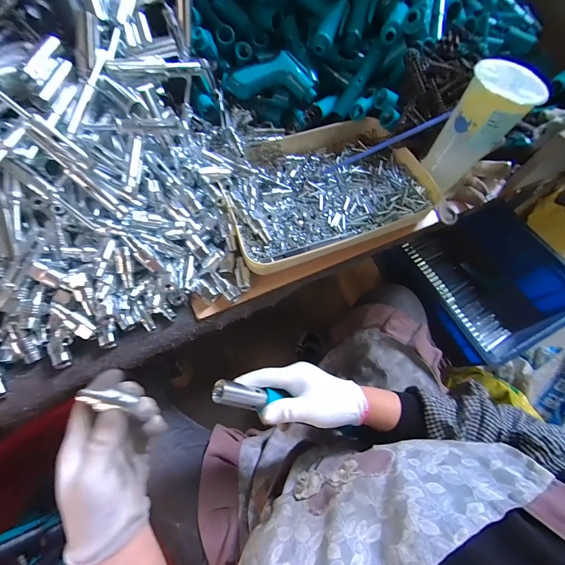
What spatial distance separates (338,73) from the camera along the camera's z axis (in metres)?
0.522

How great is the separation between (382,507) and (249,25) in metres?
0.700

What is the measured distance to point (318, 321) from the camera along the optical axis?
3.372ft

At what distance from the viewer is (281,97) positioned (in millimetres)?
472

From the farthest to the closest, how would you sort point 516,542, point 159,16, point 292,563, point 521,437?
point 159,16 > point 521,437 > point 292,563 > point 516,542

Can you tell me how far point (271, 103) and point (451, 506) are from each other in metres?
0.574

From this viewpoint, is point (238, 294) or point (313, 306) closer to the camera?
point (238, 294)

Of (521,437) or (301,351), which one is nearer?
(521,437)

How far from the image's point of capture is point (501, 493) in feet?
0.659

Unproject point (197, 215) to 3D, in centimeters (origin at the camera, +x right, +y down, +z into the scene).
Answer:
(-11.8, -9.3, 38.0)

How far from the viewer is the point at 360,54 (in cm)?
51.4

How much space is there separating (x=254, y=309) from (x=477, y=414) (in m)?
0.301

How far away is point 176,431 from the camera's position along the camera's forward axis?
46.2cm

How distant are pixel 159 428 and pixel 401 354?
40.8 cm

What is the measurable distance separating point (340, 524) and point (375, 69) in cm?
64.7

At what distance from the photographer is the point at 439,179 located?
0.444 metres

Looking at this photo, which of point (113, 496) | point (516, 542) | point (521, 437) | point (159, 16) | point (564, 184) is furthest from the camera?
point (564, 184)

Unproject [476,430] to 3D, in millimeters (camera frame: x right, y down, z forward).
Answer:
(222, 169, 315)

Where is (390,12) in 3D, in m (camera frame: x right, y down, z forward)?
(0.185, -0.462, 0.470)

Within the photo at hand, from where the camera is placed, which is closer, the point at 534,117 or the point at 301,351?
the point at 534,117

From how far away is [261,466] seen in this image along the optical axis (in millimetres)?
440

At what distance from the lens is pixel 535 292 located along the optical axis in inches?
27.47

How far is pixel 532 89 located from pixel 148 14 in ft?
1.728
